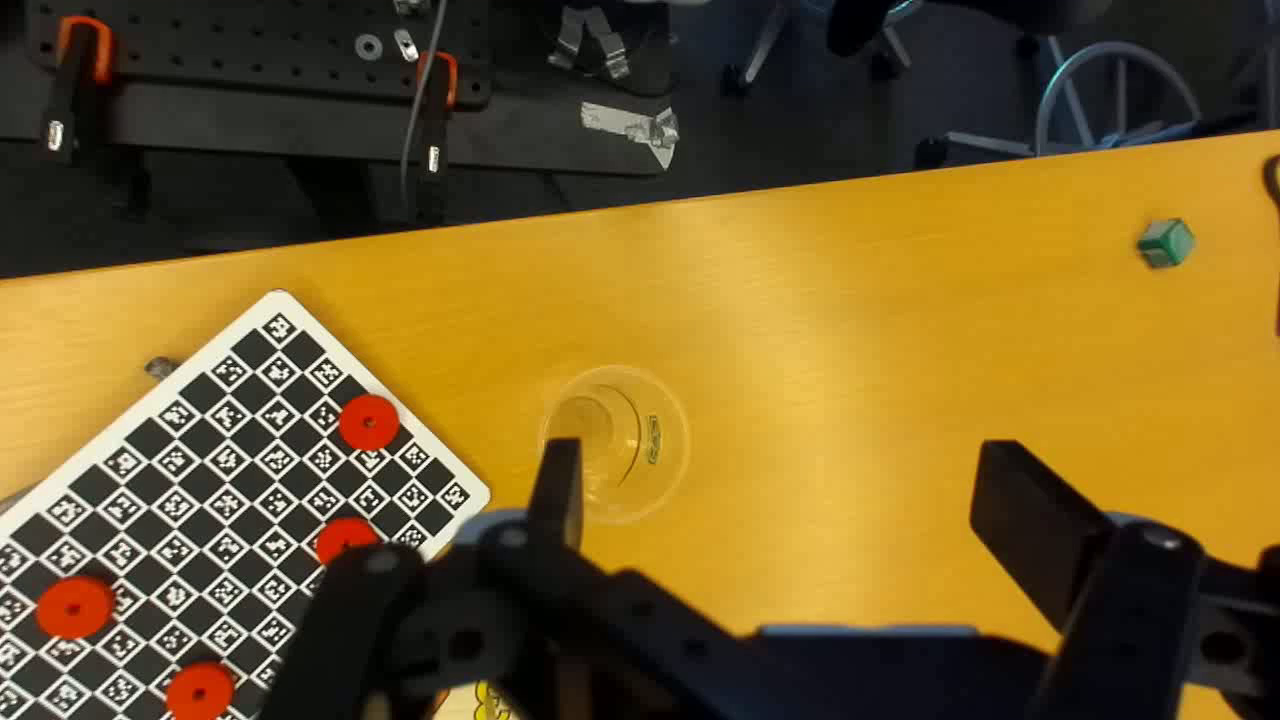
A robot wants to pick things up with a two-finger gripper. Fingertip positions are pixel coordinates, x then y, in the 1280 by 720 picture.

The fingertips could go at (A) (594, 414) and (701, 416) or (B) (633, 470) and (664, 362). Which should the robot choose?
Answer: A

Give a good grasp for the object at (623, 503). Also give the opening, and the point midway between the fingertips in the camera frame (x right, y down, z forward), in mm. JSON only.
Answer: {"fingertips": [[573, 484], [691, 475]], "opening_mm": 88, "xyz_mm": [-6, 82, 523]}

